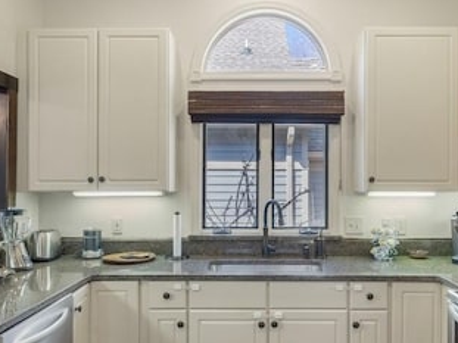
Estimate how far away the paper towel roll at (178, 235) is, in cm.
291.2
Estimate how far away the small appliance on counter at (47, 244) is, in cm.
279.5
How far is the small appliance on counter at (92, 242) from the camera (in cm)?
289.5
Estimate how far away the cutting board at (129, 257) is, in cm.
283.2
